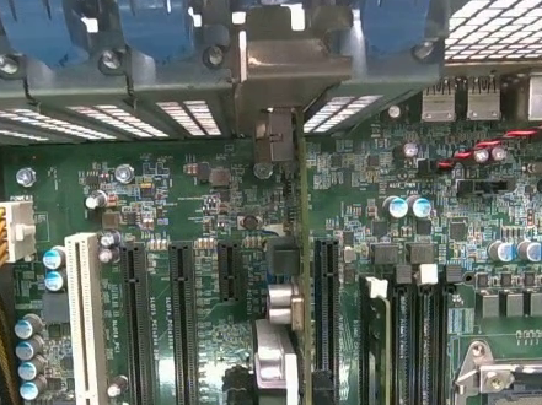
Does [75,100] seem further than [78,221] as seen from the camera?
No

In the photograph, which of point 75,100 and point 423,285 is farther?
point 423,285

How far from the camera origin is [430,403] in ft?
0.698

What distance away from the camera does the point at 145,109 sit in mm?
121

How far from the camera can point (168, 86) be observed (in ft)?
0.320

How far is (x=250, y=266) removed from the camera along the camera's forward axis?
0.681 ft

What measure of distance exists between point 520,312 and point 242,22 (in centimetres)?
17.9

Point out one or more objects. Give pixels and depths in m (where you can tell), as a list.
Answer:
- motherboard (178,192): 0.205 m
- gpu (283,296)

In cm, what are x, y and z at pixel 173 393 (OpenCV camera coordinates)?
(-4.3, 8.4, 20.8)

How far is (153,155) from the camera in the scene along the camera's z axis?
0.204m

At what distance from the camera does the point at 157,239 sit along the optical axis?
0.673 ft

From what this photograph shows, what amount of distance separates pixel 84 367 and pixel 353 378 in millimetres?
116

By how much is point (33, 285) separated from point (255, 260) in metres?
0.097

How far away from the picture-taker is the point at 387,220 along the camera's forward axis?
0.688 ft

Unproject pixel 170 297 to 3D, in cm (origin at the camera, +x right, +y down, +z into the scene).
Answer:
(-4.4, 4.1, 20.6)

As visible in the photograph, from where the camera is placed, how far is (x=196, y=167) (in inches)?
8.07
